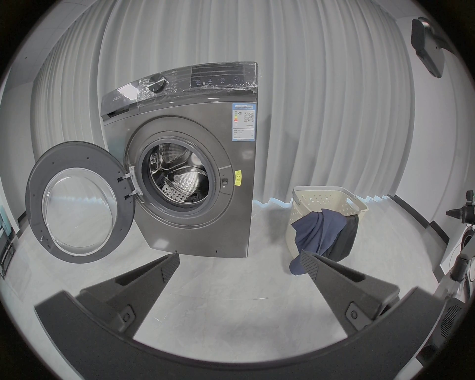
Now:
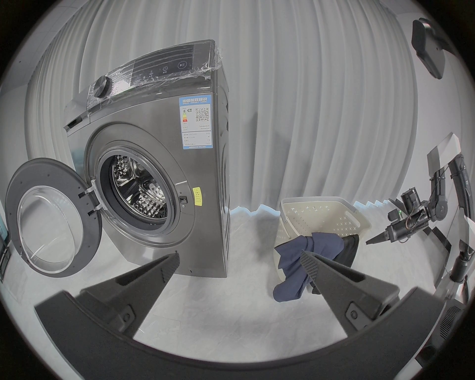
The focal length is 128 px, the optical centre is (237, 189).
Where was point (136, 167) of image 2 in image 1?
[162, 160]
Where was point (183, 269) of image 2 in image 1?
[208, 250]
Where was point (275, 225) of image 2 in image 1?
[284, 214]
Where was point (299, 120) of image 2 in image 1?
[306, 122]
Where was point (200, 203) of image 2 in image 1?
[239, 184]
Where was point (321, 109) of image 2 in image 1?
[325, 112]
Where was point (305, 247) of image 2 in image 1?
[316, 222]
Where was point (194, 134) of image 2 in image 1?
[241, 130]
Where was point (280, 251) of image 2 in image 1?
[296, 227]
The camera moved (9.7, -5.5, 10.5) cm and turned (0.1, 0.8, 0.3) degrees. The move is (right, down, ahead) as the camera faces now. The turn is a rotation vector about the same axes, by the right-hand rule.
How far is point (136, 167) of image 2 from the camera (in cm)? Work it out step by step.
In image 1: (162, 160)
Lens distortion: too large to triangulate
Depth by eye ≈ 60.8 cm
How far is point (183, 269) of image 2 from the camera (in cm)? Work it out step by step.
In image 1: (208, 250)
Lens distortion: too large to triangulate
Depth by eye ≈ 51.2 cm
